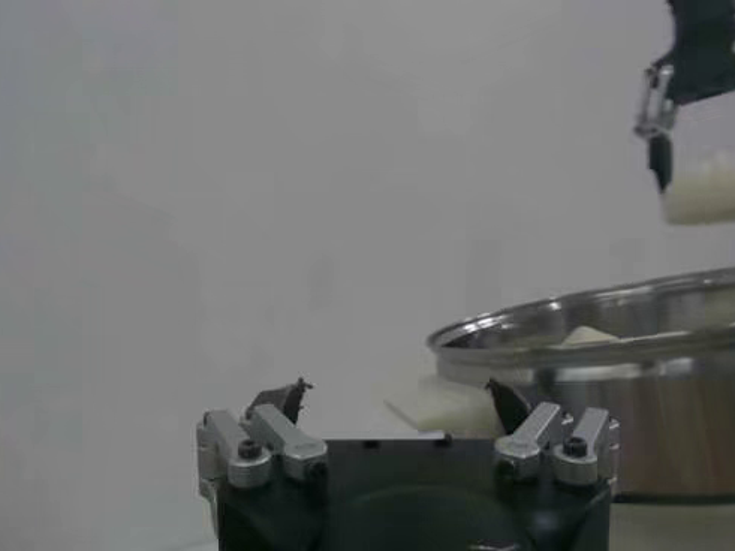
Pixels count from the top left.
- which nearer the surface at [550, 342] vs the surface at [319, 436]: The surface at [550, 342]
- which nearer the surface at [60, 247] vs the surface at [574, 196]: The surface at [60, 247]
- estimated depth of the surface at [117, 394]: 59 cm
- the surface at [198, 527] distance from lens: 61 cm
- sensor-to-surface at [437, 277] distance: 68 cm
